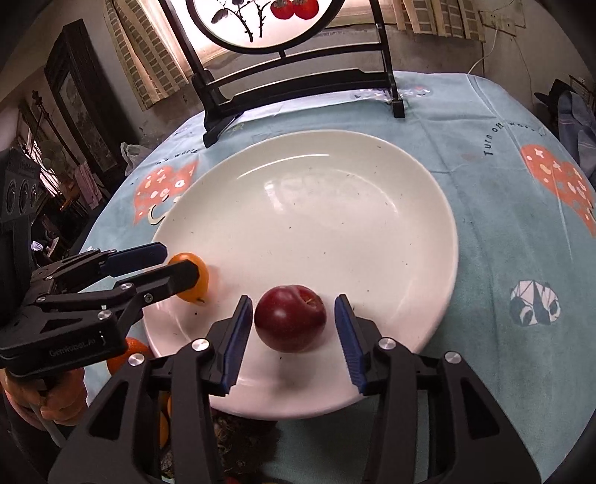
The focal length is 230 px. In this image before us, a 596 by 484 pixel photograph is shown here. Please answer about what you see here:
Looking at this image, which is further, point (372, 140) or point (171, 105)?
point (171, 105)

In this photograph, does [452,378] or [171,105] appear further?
[171,105]

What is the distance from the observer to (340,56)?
27.35 inches

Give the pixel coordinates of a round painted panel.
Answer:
(266, 20)

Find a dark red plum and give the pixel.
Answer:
[291,318]

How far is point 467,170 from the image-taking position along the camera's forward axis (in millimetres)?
169

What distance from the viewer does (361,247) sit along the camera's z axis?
16.2 centimetres

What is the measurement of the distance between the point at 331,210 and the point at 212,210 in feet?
0.42

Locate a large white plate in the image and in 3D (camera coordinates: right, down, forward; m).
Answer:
[317, 209], at (0.019, -0.030, 0.198)

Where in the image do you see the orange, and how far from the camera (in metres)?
(202,286), 0.160 metres

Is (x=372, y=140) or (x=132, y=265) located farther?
(x=372, y=140)

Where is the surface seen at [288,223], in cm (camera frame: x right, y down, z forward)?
(-0.6, -1.7, 19.7)

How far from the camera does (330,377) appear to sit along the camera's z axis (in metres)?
0.11

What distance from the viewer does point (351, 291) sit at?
14.6 centimetres

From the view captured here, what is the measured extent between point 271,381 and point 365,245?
113 mm

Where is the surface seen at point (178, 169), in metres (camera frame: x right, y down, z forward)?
(-0.206, -0.129, 0.351)

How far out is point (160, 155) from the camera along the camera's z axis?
0.45m

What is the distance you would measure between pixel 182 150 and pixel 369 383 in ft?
1.68

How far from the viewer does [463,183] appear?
0.16m

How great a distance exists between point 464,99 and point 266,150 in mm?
355

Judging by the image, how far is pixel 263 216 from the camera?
212mm
